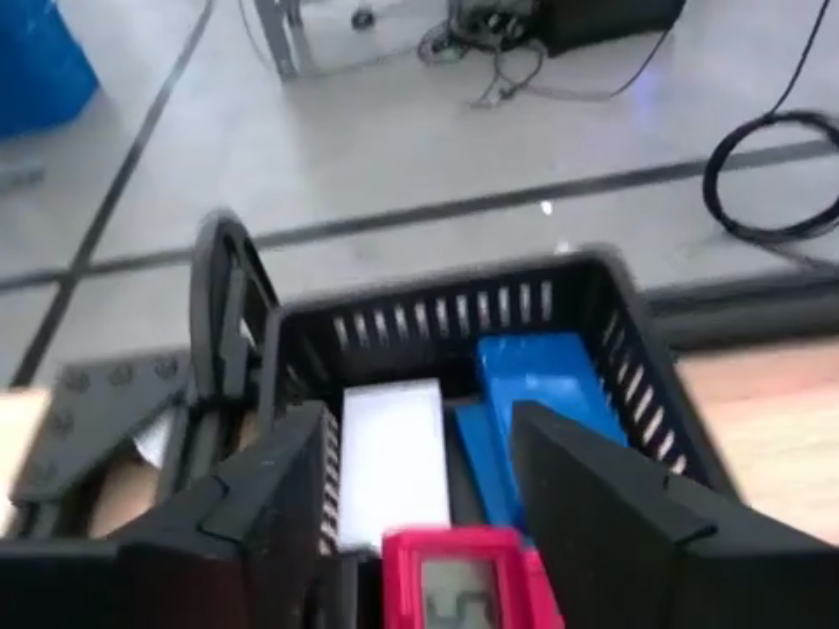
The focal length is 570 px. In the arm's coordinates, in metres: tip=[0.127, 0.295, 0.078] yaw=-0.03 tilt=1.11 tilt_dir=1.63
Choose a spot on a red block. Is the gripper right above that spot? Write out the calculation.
Red block: at (401, 559)
Spot straight below the gripper: (433, 519)
Gap right in the image ≈ -0.009 m
Gap up in the image ≈ -0.009 m
Image right, in the arm's axes = (cos(yaw), sin(yaw)) = (cos(-0.03), sin(-0.03)) = (1.000, -0.030)
Image up, in the arm's axes = (-sin(yaw), cos(yaw)) = (0.030, 1.000)
Move = gap right * image right + gap up * image up = -0.009 * (1.000, -0.030) + (-0.009) * (0.030, 1.000) = (-0.009, -0.009) m
Target = tip + move = (0.127, 0.295) + (-0.009, -0.009) = (0.118, 0.286) m
Distance to move = sqrt((-0.009)^2 + (-0.009)^2) = 0.013 m
Lined up (within 0.02 m)? 0.013 < 0.02, so yes
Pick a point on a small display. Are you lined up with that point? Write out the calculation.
Small display: at (450, 577)
Spot straight below the gripper: (433, 519)
Gap right in the image ≈ 0.002 m
Gap up in the image ≈ -0.012 m
Image right, in the arm's axes = (cos(yaw), sin(yaw)) = (cos(-0.03), sin(-0.03)) = (1.000, -0.030)
Image up, in the arm's axes = (-sin(yaw), cos(yaw)) = (0.030, 1.000)
Move = gap right * image right + gap up * image up = 0.002 * (1.000, -0.030) + (-0.012) * (0.030, 1.000) = (0.002, -0.012) m
Target = tip + move = (0.127, 0.295) + (0.002, -0.012) = (0.129, 0.283) m
Distance to move = sqrt(0.002^2 + (-0.012)^2) = 0.012 m
Lined up (within 0.02 m)? 0.012 < 0.02, so yes
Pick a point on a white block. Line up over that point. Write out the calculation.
White block: at (390, 444)
Spot straight below the gripper: (433, 519)
Gap right in the image ≈ -0.012 m
Gap up in the image ≈ 0.032 m
Image right, in the arm's axes = (cos(yaw), sin(yaw)) = (cos(-0.03), sin(-0.03)) = (1.000, -0.030)
Image up, in the arm's axes = (-sin(yaw), cos(yaw)) = (0.030, 1.000)
Move = gap right * image right + gap up * image up = -0.012 * (1.000, -0.030) + 0.032 * (0.030, 1.000) = (-0.011, 0.032) m
Target = tip + move = (0.127, 0.295) + (-0.011, 0.032) = (0.116, 0.327) m
Distance to move = sqrt((-0.011)^2 + 0.032^2) = 0.034 m
Already lined up (within 0.02 m)? 0.034 >= 0.02, so no
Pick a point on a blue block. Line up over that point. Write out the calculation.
Blue block: at (542, 378)
Spot straight below the gripper: (433, 519)
Gap right in the image ≈ 0.037 m
Gap up in the image ≈ 0.045 m
Image right, in the arm's axes = (cos(yaw), sin(yaw)) = (cos(-0.03), sin(-0.03)) = (1.000, -0.030)
Image up, in the arm's axes = (-sin(yaw), cos(yaw)) = (0.030, 1.000)
Move = gap right * image right + gap up * image up = 0.037 * (1.000, -0.030) + 0.045 * (0.030, 1.000) = (0.038, 0.044) m
Target = tip + move = (0.127, 0.295) + (0.038, 0.044) = (0.165, 0.339) m
Distance to move = sqrt(0.038^2 + 0.044^2) = 0.058 m
Already lined up (within 0.02 m)? 0.058 >= 0.02, so no
